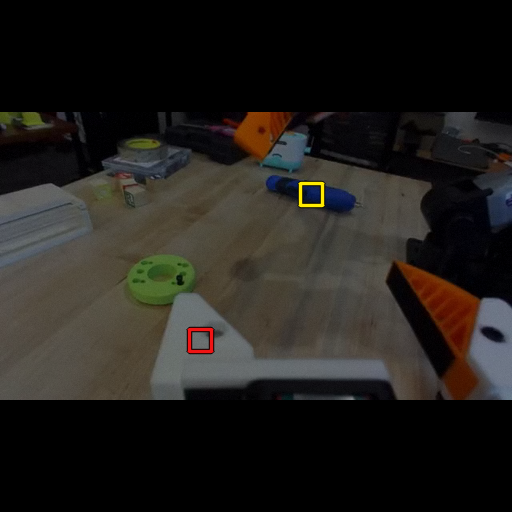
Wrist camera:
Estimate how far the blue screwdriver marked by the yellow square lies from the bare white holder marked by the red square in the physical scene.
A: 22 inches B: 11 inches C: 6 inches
A

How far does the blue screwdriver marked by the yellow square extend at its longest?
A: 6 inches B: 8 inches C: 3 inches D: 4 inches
B

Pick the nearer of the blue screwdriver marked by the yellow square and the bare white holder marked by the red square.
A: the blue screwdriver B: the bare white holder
B

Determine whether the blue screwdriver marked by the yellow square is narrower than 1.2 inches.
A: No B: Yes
A

